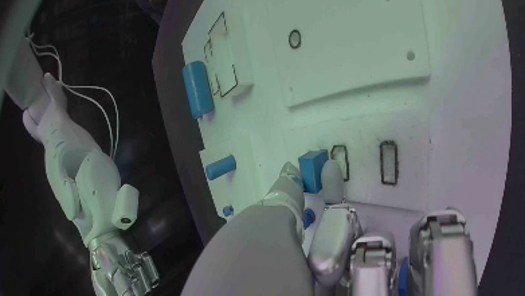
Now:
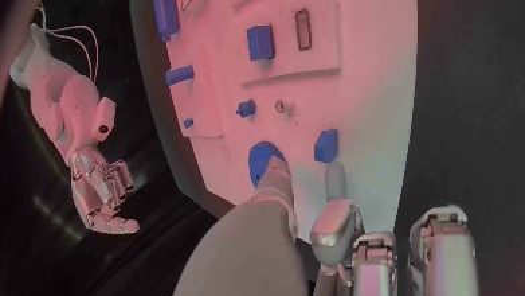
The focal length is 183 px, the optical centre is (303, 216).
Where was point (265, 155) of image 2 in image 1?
hidden
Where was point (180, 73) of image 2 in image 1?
[220, 166]
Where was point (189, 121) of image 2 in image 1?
[229, 209]
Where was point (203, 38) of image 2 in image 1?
[246, 128]
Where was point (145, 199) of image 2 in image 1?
[168, 254]
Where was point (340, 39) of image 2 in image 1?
[428, 178]
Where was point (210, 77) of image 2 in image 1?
[255, 173]
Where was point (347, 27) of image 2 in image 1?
[436, 166]
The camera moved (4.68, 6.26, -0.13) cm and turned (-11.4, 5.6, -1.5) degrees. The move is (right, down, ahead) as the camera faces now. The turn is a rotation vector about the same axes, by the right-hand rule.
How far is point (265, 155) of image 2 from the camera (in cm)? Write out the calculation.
Match in image 1: hidden, so can't triangulate
Depth by eye ~ 19.2 cm
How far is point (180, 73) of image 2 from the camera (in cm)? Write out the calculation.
Match in image 1: (220, 166)
Lens distortion: too large to triangulate
Depth by eye ~ 17.9 cm
